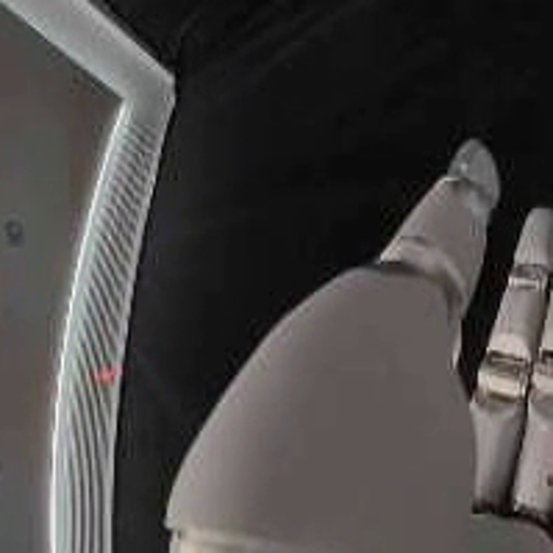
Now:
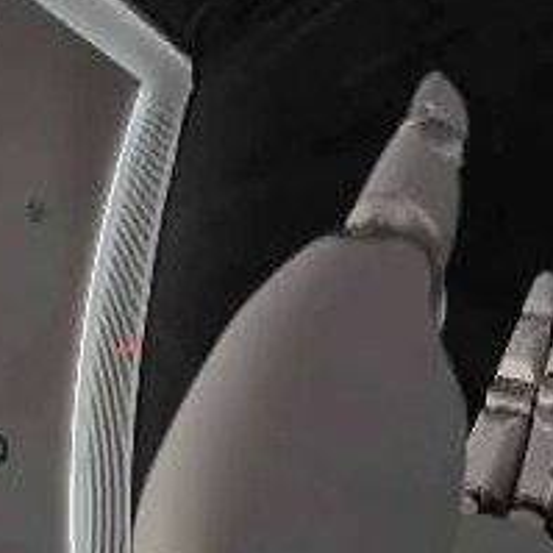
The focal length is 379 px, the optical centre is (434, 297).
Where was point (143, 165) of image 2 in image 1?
[123, 184]
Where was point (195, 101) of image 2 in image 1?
[177, 120]
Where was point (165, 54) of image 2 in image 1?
[147, 70]
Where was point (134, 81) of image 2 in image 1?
[115, 98]
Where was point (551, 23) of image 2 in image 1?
[543, 56]
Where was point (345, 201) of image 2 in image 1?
[328, 237]
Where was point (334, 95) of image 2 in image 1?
[318, 123]
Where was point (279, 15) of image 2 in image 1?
[264, 32]
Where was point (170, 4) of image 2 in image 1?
[154, 16]
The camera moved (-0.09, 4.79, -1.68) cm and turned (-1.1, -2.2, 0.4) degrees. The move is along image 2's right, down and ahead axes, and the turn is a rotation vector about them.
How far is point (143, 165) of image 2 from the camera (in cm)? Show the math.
Match in image 1: (123, 184)
Lens distortion: too large to triangulate
Depth ≈ 109.8 cm
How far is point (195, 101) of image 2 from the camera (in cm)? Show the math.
Match in image 1: (177, 120)
Lens distortion: too large to triangulate
Depth ≈ 120.8 cm
